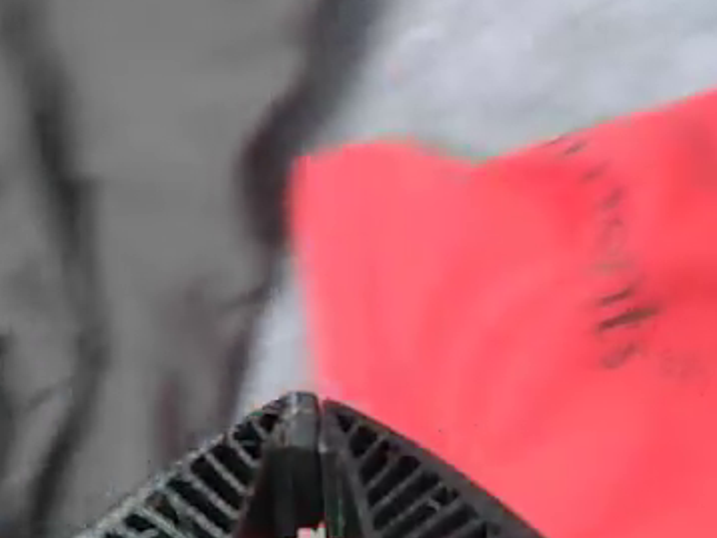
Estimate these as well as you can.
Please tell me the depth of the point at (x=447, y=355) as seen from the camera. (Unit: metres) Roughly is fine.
0.25
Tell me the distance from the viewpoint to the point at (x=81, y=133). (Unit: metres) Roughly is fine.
0.26
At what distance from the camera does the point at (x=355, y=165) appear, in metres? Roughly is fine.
0.26
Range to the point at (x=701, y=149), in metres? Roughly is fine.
0.25
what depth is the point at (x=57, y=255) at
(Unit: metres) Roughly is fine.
0.26
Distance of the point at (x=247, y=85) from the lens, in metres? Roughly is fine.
0.25
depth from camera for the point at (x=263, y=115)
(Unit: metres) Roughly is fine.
0.25
